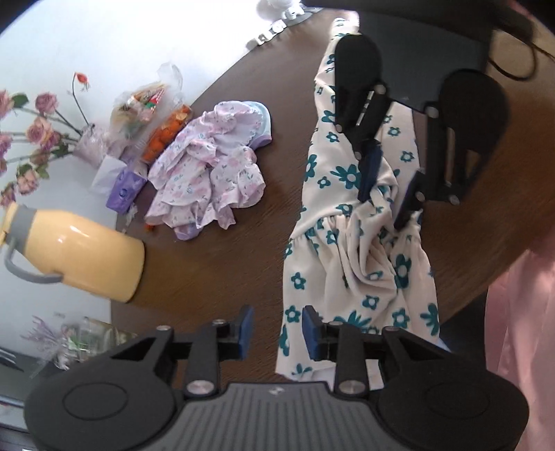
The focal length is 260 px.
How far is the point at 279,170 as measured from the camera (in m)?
0.320

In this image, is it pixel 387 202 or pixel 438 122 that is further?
pixel 387 202

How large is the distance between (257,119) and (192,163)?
0.402 feet

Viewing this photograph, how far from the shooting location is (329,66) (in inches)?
11.62

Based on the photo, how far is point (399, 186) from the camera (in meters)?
0.207

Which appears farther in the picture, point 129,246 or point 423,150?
point 129,246

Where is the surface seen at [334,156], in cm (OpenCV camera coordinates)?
(5.5, -9.0, 23.2)

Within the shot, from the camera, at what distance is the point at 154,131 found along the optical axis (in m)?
0.573

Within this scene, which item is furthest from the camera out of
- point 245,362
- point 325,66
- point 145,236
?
point 145,236

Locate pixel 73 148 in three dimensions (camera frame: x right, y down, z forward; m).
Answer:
(-0.586, -0.294, 0.523)

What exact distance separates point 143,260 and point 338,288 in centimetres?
41.8

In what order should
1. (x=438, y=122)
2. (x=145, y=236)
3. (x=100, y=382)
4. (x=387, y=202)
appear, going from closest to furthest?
1. (x=100, y=382)
2. (x=438, y=122)
3. (x=387, y=202)
4. (x=145, y=236)

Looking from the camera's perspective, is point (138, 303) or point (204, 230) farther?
point (138, 303)

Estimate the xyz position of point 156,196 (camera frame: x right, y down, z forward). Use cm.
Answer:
(-22.7, -10.2, 44.3)

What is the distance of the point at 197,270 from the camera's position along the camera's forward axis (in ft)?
1.149

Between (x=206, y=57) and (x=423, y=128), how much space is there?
668 mm

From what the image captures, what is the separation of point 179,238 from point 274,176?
0.180 meters

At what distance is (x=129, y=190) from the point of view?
0.606 m

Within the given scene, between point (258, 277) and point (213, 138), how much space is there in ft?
0.782

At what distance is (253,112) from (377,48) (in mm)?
266

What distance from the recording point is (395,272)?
0.177 metres

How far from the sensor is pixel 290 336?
0.206 metres

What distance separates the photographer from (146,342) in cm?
8.2
